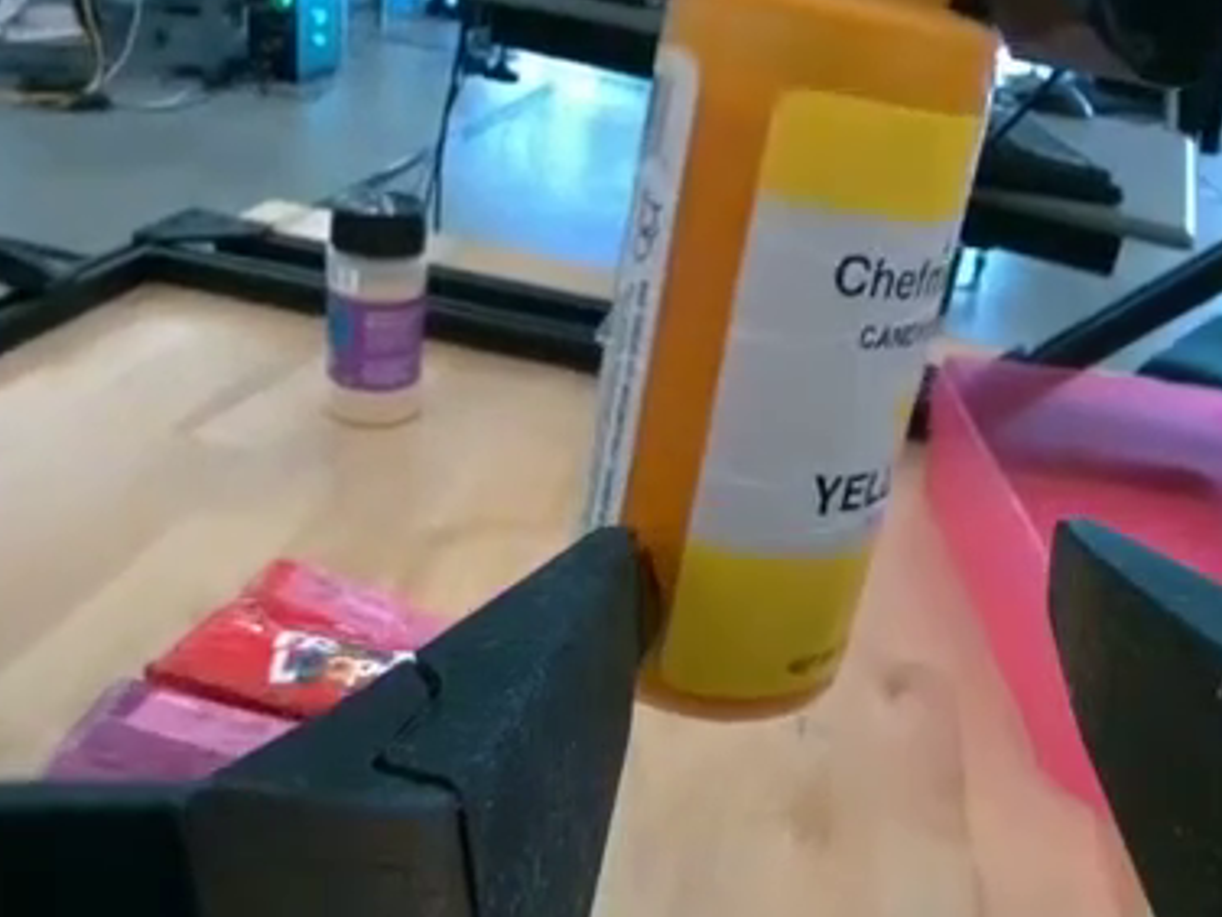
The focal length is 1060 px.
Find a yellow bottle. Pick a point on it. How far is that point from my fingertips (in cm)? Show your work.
Where the fingertips would meet: pixel (838, 559), depth: about 11.0 cm
Yellow bottle: pixel (781, 317), depth: about 9.5 cm
Ahead = object depth - fingertip depth = 9.5 - 11.0 = -1.5 cm
Right of the fingertips: about -0.6 cm
Down from the fingertips: about -2.4 cm
Total distance = sqrt(ahead^2 + right^2 + down^2) = sqrt((-1.5)^2 + (-0.6)^2 + (-2.4)^2) = 2.9 cm
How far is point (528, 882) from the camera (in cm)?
7.1
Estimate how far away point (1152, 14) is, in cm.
13.9
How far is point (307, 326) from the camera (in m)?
0.61
